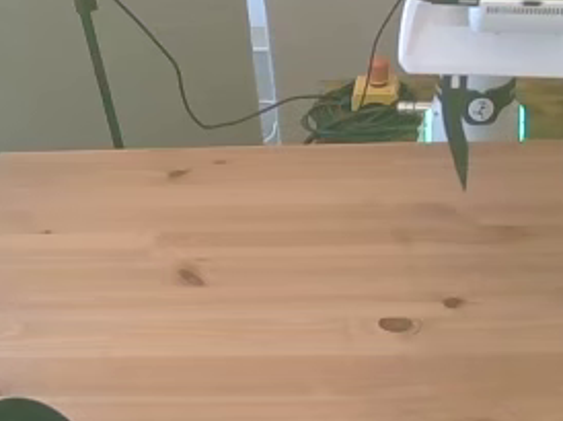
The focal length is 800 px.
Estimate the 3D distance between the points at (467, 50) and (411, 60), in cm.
4.4
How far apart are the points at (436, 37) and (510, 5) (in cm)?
6.1
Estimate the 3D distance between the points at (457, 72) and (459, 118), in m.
0.04
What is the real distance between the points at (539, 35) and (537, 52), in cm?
1.3
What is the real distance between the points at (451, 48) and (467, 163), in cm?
9.8
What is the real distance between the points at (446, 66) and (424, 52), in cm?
2.1
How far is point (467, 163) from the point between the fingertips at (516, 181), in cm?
4.7
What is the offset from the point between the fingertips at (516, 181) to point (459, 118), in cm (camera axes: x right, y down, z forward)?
-5.2, -5.2, -2.2
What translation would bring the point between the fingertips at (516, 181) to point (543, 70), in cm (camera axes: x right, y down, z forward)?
1.0, -8.5, -5.3
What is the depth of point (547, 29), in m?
0.61
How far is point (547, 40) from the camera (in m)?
0.62
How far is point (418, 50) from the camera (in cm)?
63.6
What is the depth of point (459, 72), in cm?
64.7
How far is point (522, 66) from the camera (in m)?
0.63
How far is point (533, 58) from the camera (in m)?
0.62
